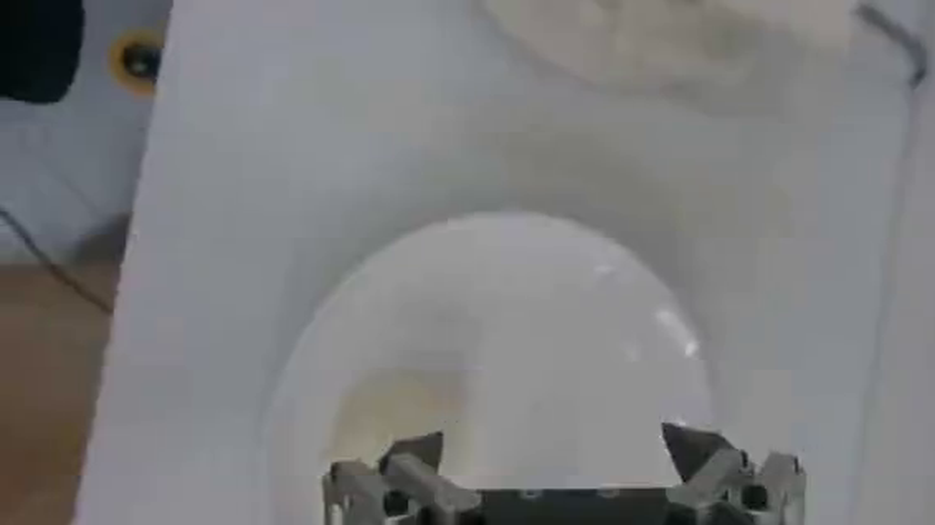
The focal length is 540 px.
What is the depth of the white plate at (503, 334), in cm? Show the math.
Actual size ≈ 28.7 cm
Edges: (268, 459), (678, 307)
Apparent size = sqrt((678 - 268)^2 + (459 - 307)^2) = 437 px
Distance from the camera = focal length * actual size / apparent size = 540 * 28.7 / 437 = 35.5 cm
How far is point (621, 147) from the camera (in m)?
0.406
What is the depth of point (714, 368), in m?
0.435
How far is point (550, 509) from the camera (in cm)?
12.9
